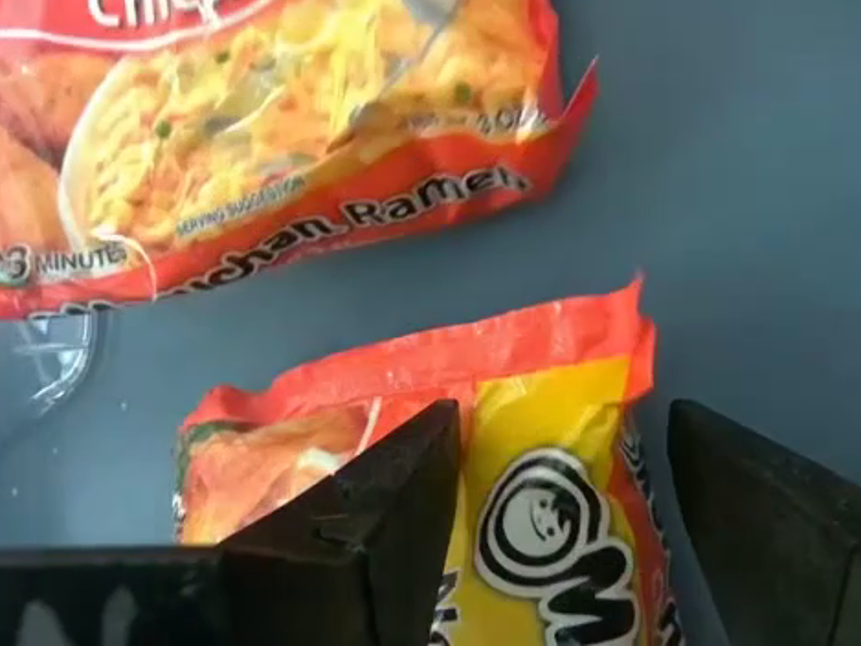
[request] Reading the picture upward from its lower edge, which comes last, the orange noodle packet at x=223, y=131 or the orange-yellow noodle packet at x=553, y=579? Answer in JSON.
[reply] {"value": "the orange noodle packet"}
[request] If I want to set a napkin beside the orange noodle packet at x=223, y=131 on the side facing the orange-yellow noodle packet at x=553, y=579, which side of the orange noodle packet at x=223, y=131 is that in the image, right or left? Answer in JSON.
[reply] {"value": "right"}
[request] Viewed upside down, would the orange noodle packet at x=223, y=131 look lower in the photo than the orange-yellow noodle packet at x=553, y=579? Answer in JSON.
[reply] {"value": "yes"}
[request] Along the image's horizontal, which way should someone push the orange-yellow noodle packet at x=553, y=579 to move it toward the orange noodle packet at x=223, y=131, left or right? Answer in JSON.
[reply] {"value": "left"}
